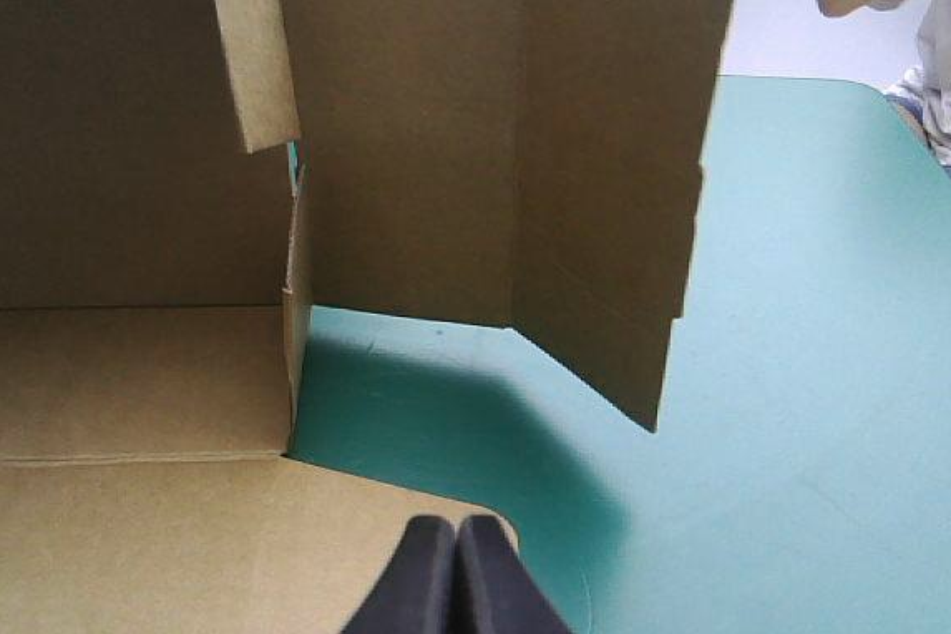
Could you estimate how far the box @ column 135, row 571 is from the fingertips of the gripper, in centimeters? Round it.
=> Estimated at 22 cm.
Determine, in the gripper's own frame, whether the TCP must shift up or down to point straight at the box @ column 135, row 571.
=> It's down in the gripper's frame.
